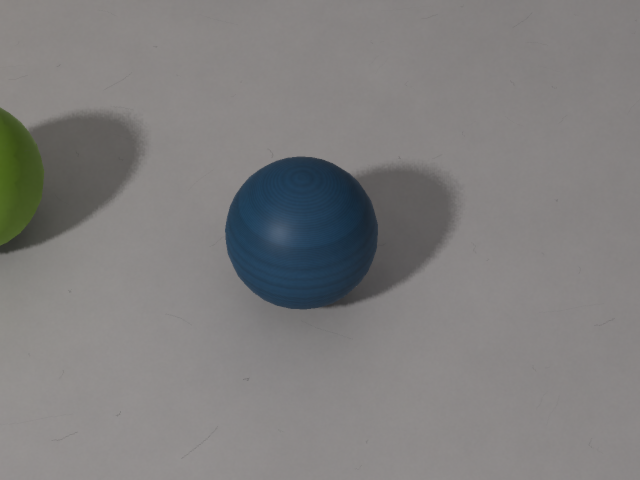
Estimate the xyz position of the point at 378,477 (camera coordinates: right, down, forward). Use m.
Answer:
(0.020, 0.080, 0.367)

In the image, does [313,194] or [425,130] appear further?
[425,130]

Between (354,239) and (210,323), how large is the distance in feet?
0.223

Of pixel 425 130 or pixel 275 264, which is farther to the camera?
pixel 425 130

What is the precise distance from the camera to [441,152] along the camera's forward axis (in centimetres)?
47.9

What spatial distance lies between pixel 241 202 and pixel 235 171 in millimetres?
81

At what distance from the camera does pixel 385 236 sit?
17.46 inches

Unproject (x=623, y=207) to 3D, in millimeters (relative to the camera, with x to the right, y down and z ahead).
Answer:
(128, -14, 457)

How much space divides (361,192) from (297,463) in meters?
0.099

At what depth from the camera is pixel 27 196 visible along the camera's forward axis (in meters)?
0.413

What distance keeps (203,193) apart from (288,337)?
8.5 centimetres

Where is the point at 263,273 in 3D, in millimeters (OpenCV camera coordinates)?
(-20, 12, 384)

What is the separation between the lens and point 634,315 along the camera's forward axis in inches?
16.42

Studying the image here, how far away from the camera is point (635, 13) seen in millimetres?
553

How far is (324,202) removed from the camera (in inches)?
14.95

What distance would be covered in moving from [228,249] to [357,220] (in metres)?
0.049

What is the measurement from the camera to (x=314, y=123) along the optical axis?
0.491 metres

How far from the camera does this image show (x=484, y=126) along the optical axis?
1.612ft

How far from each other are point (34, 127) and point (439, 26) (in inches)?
8.02

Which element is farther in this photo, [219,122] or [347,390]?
[219,122]

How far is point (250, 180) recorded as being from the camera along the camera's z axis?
395 millimetres
